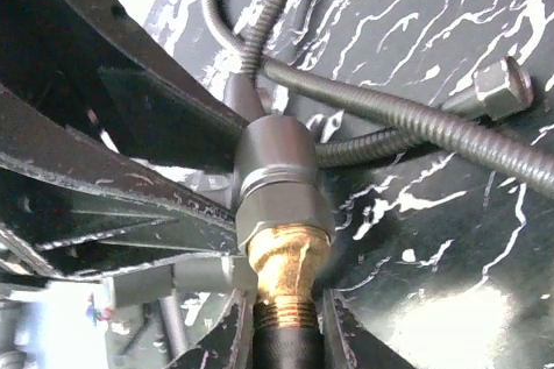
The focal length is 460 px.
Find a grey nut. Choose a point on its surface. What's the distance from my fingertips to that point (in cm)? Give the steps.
Where the fingertips would meet: pixel (295, 292), depth ~ 14.9 cm
Grey nut: pixel (271, 205), depth ~ 13.6 cm
Ahead = object depth - fingertip depth = 13.6 - 14.9 = -1.3 cm
Right of the fingertips ~ -0.7 cm
Down from the fingertips ~ -2.8 cm
Straight-line distance = sqrt(ahead**2 + right**2 + down**2) = sqrt((-1.3)**2 + (-0.7)**2 + (-2.8)**2) = 3.2 cm
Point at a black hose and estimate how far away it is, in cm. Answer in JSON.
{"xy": [258, 35], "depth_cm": 29.9}
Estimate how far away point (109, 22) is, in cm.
14.9
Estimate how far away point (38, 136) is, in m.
0.123
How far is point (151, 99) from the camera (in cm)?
16.4
